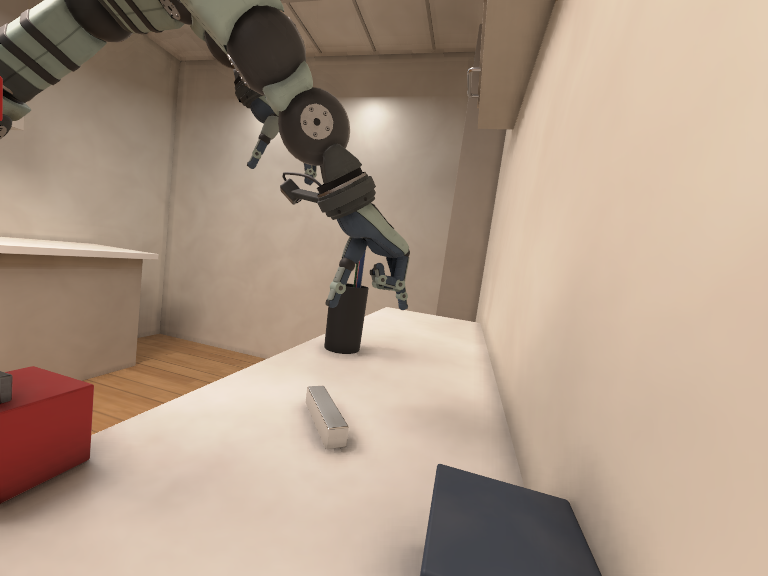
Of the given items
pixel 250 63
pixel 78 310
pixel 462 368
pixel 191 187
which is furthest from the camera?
pixel 191 187

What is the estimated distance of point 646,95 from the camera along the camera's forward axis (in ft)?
0.572

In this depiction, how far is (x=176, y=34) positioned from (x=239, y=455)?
12.708ft

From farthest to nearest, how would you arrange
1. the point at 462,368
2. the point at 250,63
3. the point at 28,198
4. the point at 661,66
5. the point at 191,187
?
the point at 191,187
the point at 28,198
the point at 462,368
the point at 250,63
the point at 661,66

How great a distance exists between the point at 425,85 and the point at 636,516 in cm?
306.0

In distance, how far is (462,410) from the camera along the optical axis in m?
0.432

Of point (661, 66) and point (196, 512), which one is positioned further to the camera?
point (196, 512)

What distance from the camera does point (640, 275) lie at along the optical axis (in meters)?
0.152

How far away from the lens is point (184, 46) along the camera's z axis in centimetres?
296.1

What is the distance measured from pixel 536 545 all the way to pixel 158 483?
0.849 feet

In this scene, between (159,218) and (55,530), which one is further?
(159,218)

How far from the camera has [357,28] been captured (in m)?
2.426

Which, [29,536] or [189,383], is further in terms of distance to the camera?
[189,383]

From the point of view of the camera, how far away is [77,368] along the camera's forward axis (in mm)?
2175

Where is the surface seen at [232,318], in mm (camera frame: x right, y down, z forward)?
(-1538, 310, 3204)

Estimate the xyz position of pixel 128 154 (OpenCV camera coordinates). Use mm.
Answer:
(-2333, -1219, 2882)

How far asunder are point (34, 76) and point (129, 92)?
3.148 m

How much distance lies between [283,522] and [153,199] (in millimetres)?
3851

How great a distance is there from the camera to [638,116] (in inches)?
7.08

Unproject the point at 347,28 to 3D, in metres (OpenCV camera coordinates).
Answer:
(-0.282, -2.006, 2.440)

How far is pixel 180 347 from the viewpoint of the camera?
3121mm

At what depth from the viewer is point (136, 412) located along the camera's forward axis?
192.4 cm

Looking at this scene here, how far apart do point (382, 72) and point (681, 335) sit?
125.29 inches
